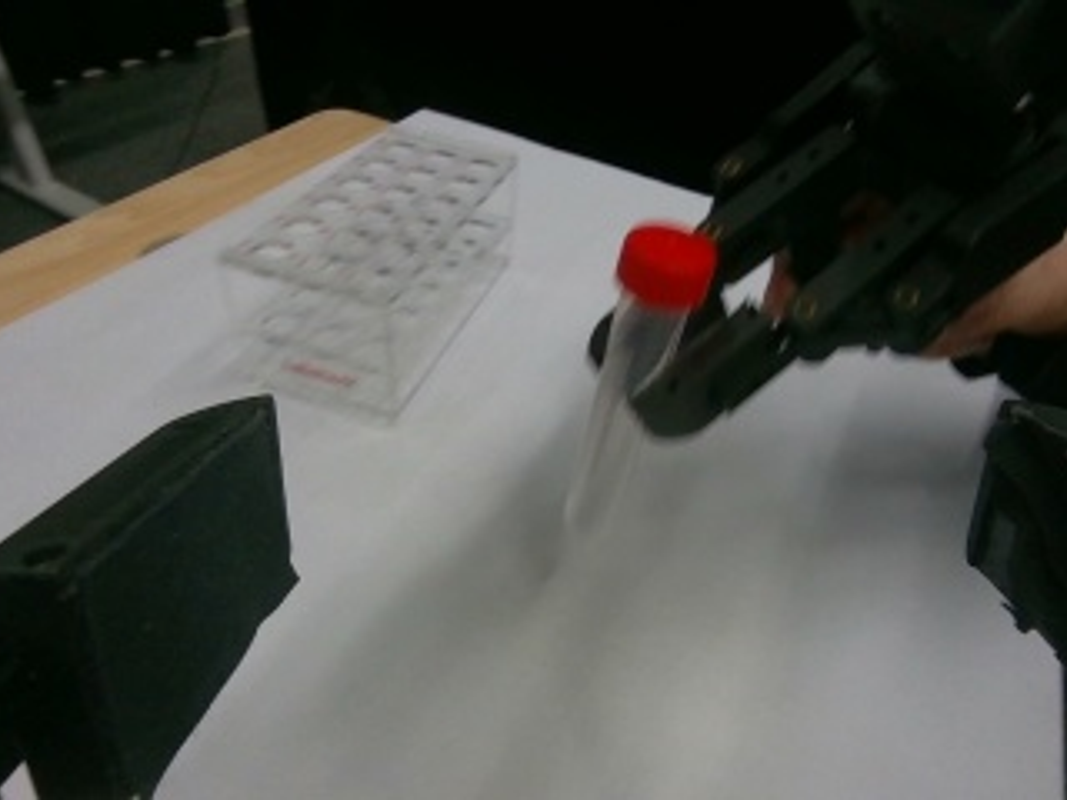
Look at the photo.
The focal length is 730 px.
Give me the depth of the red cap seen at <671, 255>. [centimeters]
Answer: It's roughly 15.6 cm from the lens.
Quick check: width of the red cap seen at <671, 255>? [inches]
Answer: That'd be about 0.8 in.
